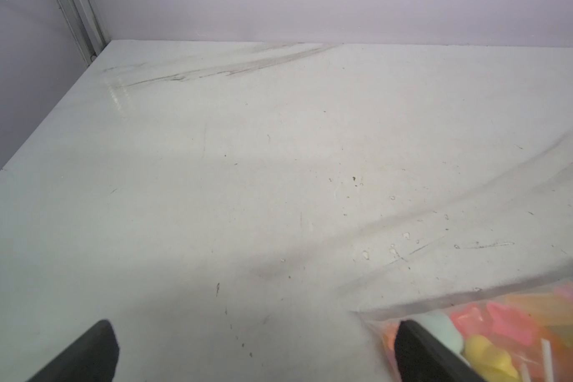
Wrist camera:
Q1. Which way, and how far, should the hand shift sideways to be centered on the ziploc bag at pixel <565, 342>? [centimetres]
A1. right by 14.5 centimetres

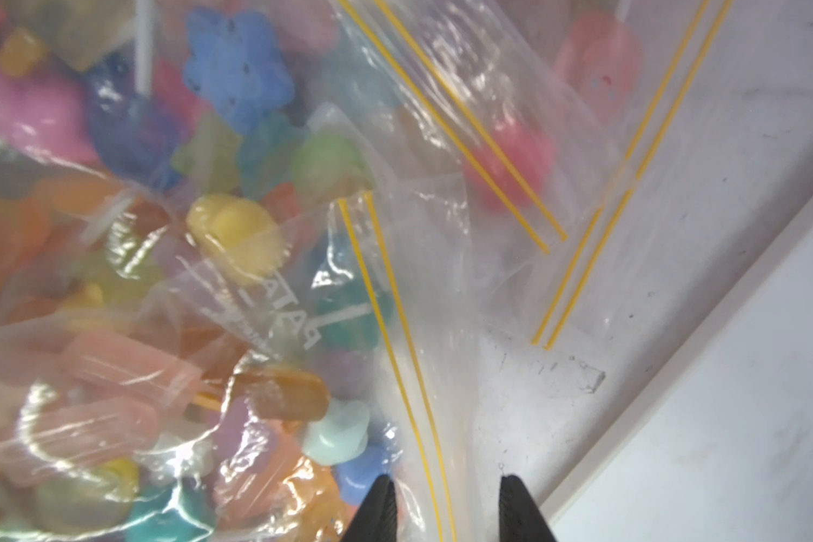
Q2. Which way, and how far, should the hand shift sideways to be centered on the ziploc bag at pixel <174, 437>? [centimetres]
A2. left by 7.1 centimetres

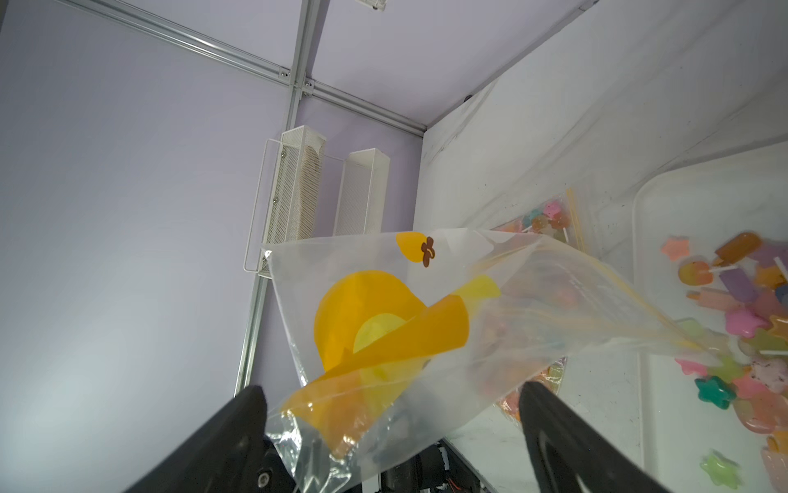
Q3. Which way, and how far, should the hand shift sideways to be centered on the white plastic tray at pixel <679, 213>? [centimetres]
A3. right by 30.1 centimetres

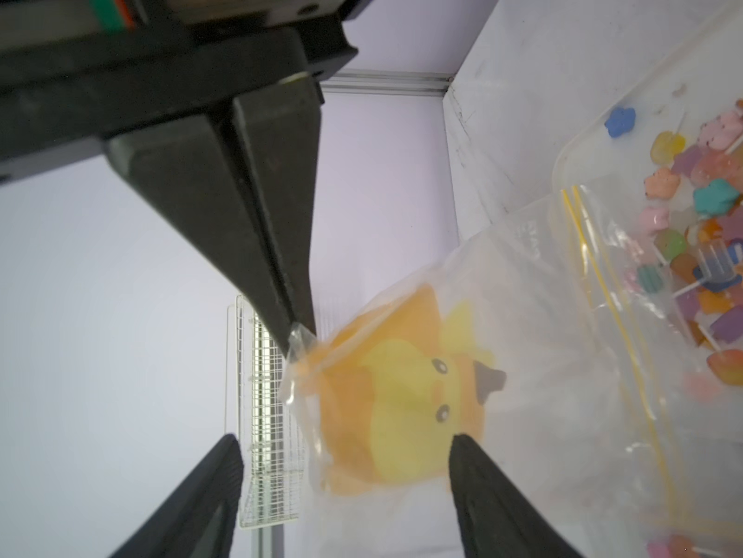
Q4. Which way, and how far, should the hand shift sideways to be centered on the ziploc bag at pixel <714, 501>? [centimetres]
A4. right by 27.7 centimetres

